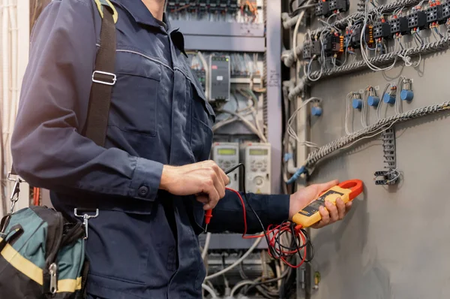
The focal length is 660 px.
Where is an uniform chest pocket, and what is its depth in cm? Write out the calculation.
Location: (135, 94)
Endpoints: (135, 132), (136, 53)
Size in pixels = √((136 − 135)² + (132 − 53)²) = 79 px
Actual size ≈ 16.1 cm
Distance from the camera = focal length × actual size / size in pixels = 660 × 16.1 / 79 = 134.5 cm
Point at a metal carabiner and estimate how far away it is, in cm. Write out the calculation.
Location: (14, 191)
Endpoints: (10, 173), (11, 213)
Size in pixels = √((11 − 10)² + (213 − 173)²) = 40 px
Actual size ≈ 8.5 cm
Distance from the camera = focal length × actual size / size in pixels = 660 × 8.5 / 40 = 140.2 cm
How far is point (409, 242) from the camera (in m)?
1.580
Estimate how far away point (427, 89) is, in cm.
154.5
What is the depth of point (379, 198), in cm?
169.1
